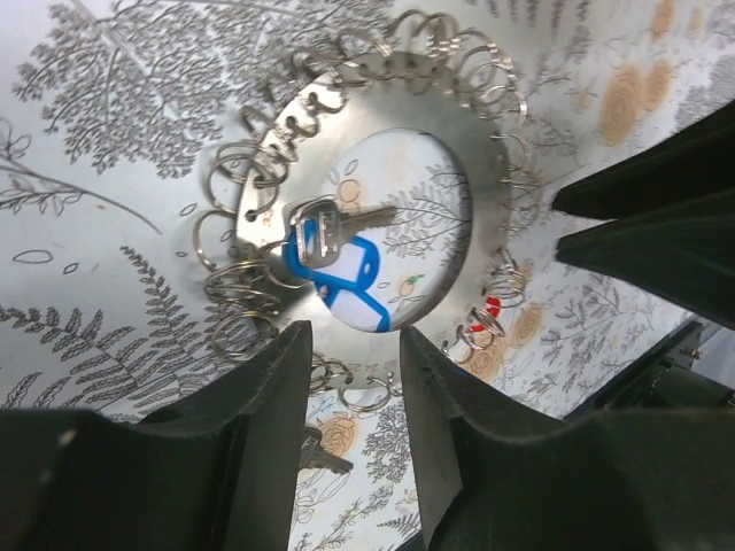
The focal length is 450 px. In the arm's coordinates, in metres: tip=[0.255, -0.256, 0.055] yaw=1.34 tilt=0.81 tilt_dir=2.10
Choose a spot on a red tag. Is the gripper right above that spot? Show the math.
Red tag: pixel (494, 303)
Spot straight below the gripper: (299, 299)
Offset right in the picture ≈ 0.123 m
Offset up in the picture ≈ -0.032 m
Picture right, in the arm's axes = (cos(yaw), sin(yaw)) = (cos(1.34), sin(1.34)) = (0.229, 0.973)
Picture up, in the arm's axes = (-sin(yaw), cos(yaw)) = (-0.973, 0.229)
Move = offset right × picture right + offset up × picture up = 0.123 × (0.229, 0.973) + (-0.032) × (-0.973, 0.229) = (0.059, 0.112) m
Goal = tip + move = (0.255, -0.256) + (0.059, 0.112) = (0.314, -0.144) m
Length of the move = √(0.059² + 0.112²) = 0.127 m
Lined up (within 0.02 m)? 0.127 ≥ 0.02, so no
